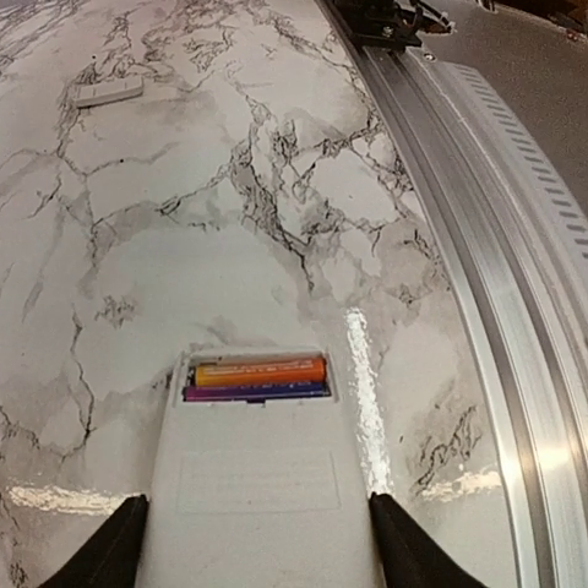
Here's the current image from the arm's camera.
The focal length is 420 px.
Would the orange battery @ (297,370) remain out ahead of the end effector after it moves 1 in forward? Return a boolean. true
